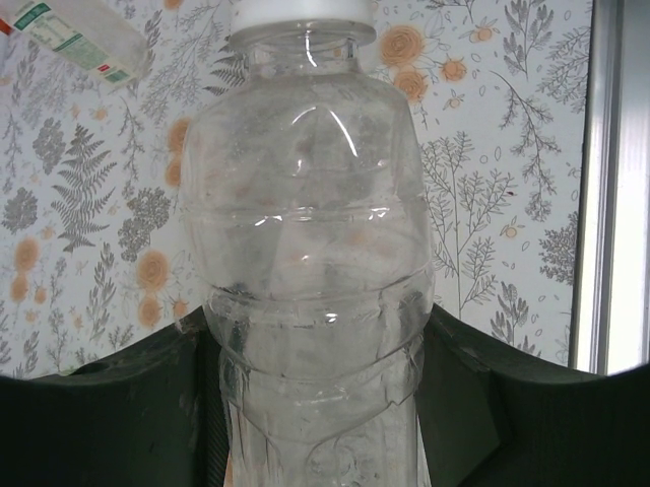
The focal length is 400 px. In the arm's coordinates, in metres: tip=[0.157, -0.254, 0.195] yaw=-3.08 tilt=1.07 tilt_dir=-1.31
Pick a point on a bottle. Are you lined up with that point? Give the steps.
Bottle: pixel (306, 217)
Spot straight below the gripper: (324, 294)
Error right in the image: about 0.024 m (measured parallel to the ground, though from here the point appears left of the landing spot)
Error up in the image: about 0.011 m
Image right, in the arm's axes = (cos(yaw), sin(yaw)) = (cos(-3.08), sin(-3.08)) = (-0.998, -0.062)
Image up, in the arm's axes = (-sin(yaw), cos(yaw)) = (0.062, -0.998)
Move = error right * image right + error up * image up = 0.024 * (-0.998, -0.062) + 0.011 * (0.062, -0.998) = (-0.023, -0.012) m
Target = tip + move = (0.157, -0.254) + (-0.023, -0.012) = (0.134, -0.266) m
Distance to move = sqrt((-0.023)^2 + (-0.012)^2) = 0.026 m
Lined up (within 0.02 m)? 0.026 >= 0.02, so no
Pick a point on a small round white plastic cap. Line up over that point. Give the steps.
Small round white plastic cap: pixel (247, 15)
Spot straight below the gripper: (324, 294)
Error right in the image: about 0.014 m (measured parallel to the ground, though from here the point appears left of the landing spot)
Error up in the image: about 0.050 m
Image right, in the arm's axes = (cos(yaw), sin(yaw)) = (cos(-3.08), sin(-3.08)) = (-0.998, -0.062)
Image up, in the arm's axes = (-sin(yaw), cos(yaw)) = (0.062, -0.998)
Move = error right * image right + error up * image up = 0.014 * (-0.998, -0.062) + 0.050 * (0.062, -0.998) = (-0.011, -0.051) m
Target = tip + move = (0.157, -0.254) + (-0.011, -0.051) = (0.146, -0.305) m
Distance to move = sqrt((-0.011)^2 + (-0.051)^2) = 0.052 m
Lined up before the move (within 0.02 m)? 0.052 >= 0.02, so no
